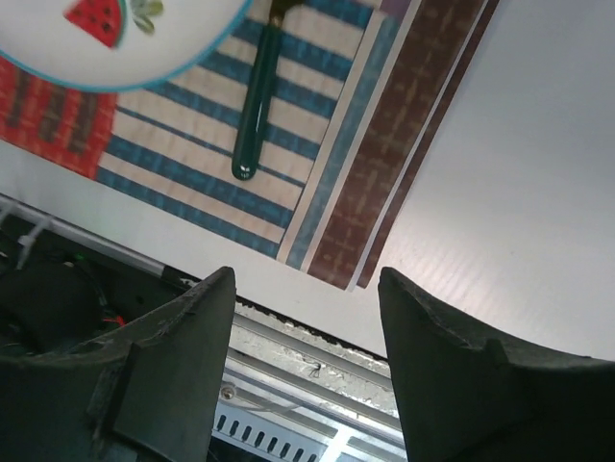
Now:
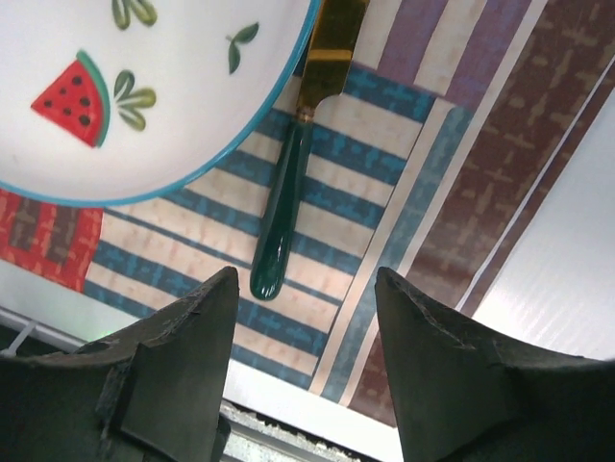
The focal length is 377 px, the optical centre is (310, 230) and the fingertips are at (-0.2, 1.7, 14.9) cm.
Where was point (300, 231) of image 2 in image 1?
[272, 122]
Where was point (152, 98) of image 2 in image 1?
[160, 8]
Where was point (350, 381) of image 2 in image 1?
[309, 248]
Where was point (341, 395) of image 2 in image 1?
[302, 260]
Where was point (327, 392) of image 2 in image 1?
[291, 258]
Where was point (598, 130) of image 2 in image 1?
[492, 39]
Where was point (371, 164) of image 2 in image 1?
[326, 64]
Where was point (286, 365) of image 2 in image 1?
[258, 235]
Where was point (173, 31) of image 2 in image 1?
out of view
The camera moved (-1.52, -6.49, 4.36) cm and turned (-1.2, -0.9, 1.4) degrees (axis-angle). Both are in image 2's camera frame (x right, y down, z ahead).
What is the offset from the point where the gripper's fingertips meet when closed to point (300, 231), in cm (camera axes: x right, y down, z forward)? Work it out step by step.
In image 1: (272, 122)
Lens distortion: small
Without the rotation = (272, 122) rotated by (1.2, 0.9, -1.4) degrees = (275, 114)
Parallax in y = 114 − 231 = -117 px
Pixels from centre = 114 − 230 = -116 px
Depth = (focal length × move down − pixels from centre × move ahead) / parallax = (377 × (-6.49) − (-116) × 4.36) / (-117) = (-2446.73 − (-505.76)) / (-117) = -1940.97 / (-117) = 16.6 cm
Right of the camera = (x − centre x) × depth / focal length = (300 − 310) × 16.6 / 377 = -0.4 cm
Down from the camera = (y − centre y) × depth / focal length = (231 − 230) × 16.6 / 377 = 0.0 cm
Offset = (right, down, depth) − fingertips = (-0.4, 0.0, 16.6) − (-0.2, 1.7, 14.9) = (-0.2, -1.7, 1.7) cm
Between the fingers? no
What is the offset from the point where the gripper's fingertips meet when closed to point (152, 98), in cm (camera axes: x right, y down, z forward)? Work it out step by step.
In image 1: (160, 8)
Lens distortion: small
Without the rotation = (160, 8) rotated by (1.2, 0.9, -1.4) degrees = (159, 2)
Parallax in y = 2 − 98 = -96 px
Pixels from centre = 2 − 230 = -228 px
Depth = (focal length × move down − pixels from centre × move ahead) / parallax = (377 × (-6.49) − (-228) × 4.36) / (-96) = (-2446.73 − (-994.08)) / (-96) = -1452.65 / (-96) = 15.1 cm
Right of the camera ≈ -6.5 cm
Down from the camera ≈ -5.4 cm
Offset = (right, down, depth) − fingertips = (-6.5, -5.4, 15.1) − (-0.2, 1.7, 14.9) = (-6.3, -7.1, 0.2) cm
Between the fingers? no
